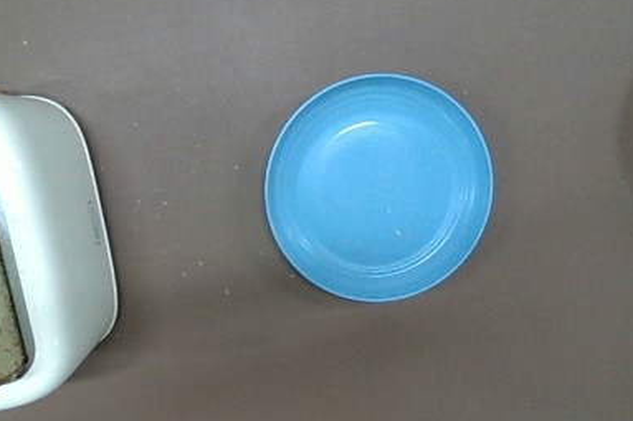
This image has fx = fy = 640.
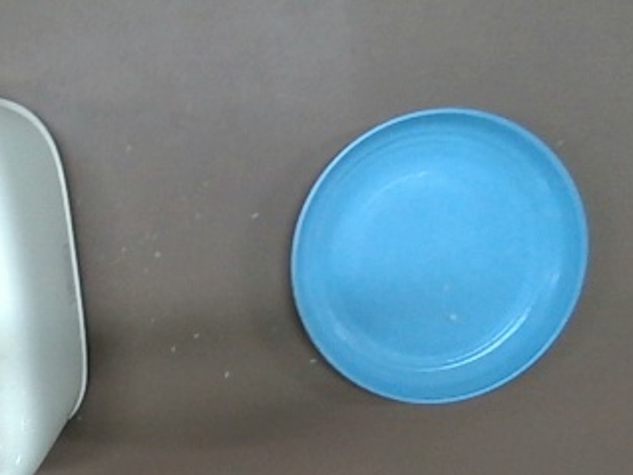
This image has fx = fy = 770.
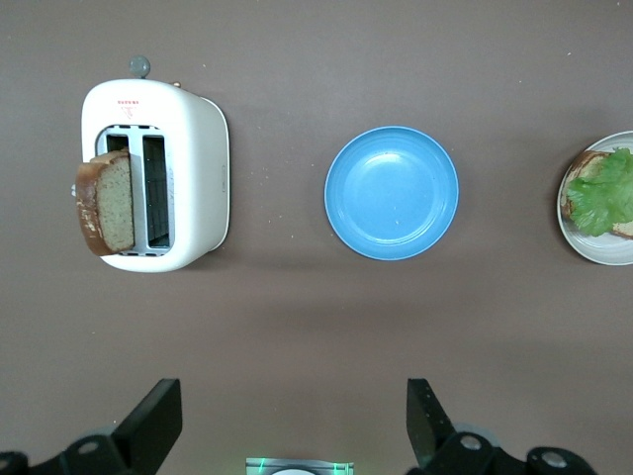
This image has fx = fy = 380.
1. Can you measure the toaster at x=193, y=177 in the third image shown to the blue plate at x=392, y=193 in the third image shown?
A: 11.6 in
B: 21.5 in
A
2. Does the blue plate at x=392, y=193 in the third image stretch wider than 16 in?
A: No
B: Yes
A
